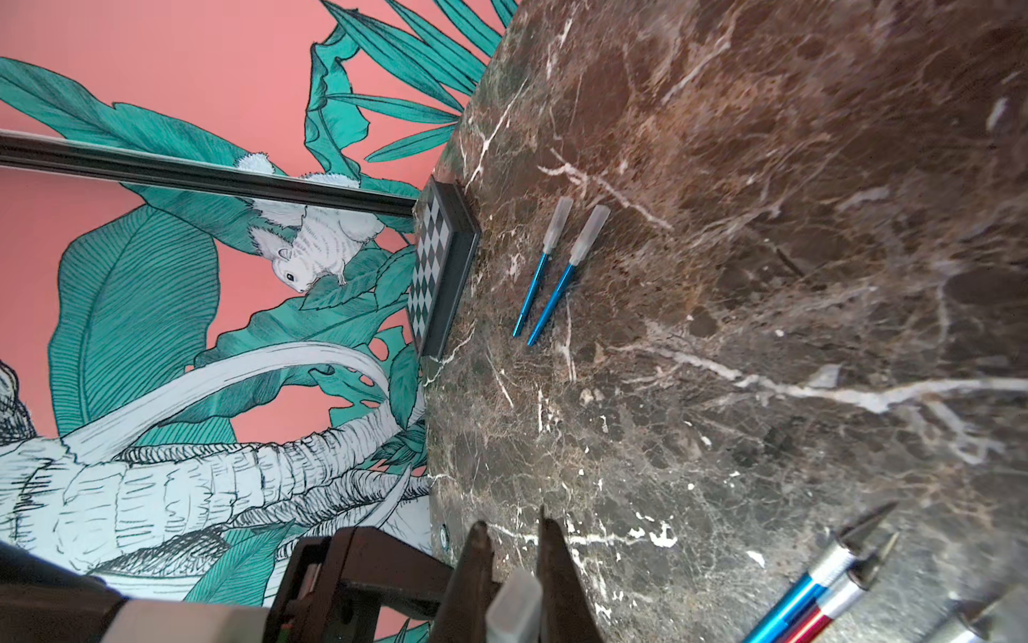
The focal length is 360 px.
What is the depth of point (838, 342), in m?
0.15
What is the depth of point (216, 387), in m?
0.61
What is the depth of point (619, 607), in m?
0.26
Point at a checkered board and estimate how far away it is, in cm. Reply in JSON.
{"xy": [447, 231], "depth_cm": 46.0}
